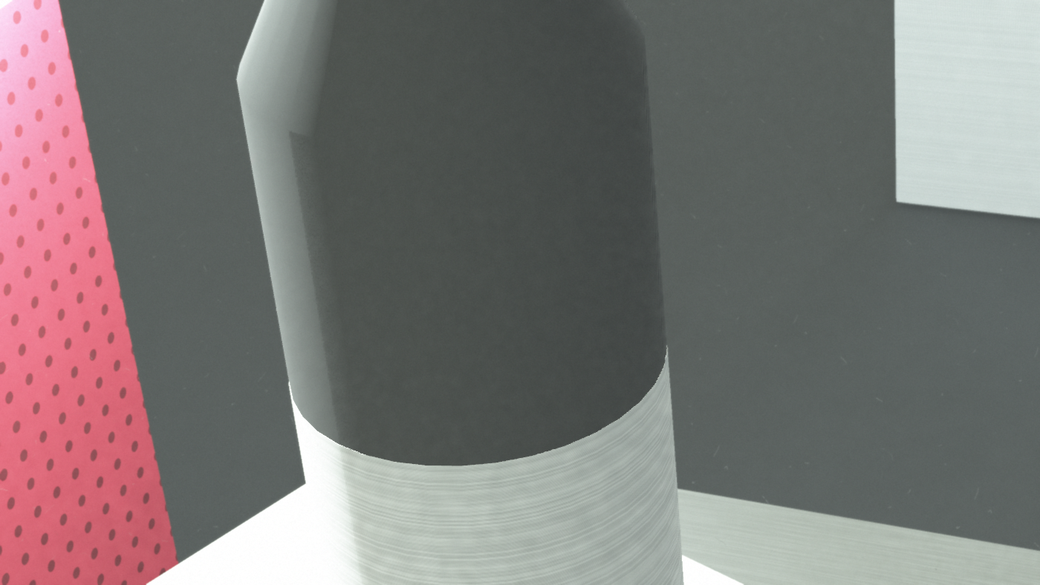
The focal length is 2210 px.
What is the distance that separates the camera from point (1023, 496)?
9.004 feet

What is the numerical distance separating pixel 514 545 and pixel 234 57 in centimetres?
373.3

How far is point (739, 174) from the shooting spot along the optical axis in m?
3.555

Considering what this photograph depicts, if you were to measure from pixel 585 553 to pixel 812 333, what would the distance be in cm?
265.2

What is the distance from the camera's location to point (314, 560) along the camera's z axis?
0.712 meters

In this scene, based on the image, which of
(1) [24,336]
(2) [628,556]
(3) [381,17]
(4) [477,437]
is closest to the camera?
(3) [381,17]

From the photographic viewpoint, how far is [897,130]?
3.356m

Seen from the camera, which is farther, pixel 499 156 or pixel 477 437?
pixel 477 437

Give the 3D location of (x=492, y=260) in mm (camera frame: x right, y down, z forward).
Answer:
(-6, -7, 452)

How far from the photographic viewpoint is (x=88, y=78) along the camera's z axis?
412.9cm

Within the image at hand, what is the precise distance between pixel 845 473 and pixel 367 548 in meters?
2.371

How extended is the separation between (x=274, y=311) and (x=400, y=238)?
2885mm

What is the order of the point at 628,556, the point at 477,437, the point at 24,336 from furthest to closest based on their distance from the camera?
the point at 24,336 > the point at 628,556 > the point at 477,437

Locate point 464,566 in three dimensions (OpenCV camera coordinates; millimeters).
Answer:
(-12, 61, 491)

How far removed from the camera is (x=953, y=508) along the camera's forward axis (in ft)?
8.975

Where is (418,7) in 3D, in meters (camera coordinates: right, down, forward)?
(-0.020, -0.056, 0.437)

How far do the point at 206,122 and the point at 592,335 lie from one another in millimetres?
3502

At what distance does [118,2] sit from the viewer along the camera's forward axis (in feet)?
14.574

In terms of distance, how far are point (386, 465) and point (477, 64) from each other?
96 mm

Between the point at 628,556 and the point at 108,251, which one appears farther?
the point at 108,251

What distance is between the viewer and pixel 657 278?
1.617ft

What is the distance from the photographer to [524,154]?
44.3 cm

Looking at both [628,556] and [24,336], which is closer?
[628,556]
